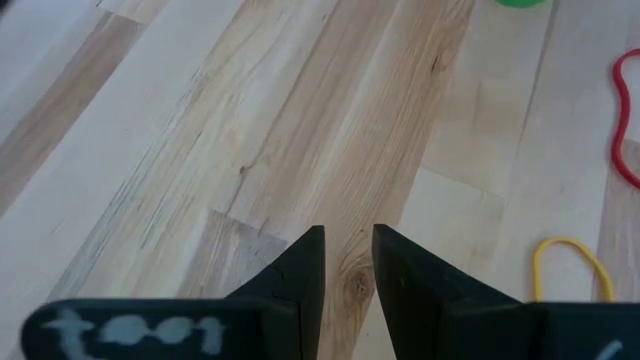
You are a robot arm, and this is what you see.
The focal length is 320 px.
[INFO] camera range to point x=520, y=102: 7 in
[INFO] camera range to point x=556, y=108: 7 in
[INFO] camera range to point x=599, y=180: 6 in
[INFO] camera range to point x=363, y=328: 5 in
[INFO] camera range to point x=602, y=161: 6 in
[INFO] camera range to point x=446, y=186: 6 in
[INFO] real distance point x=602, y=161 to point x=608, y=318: 7 in
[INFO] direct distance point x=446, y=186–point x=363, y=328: 3 in
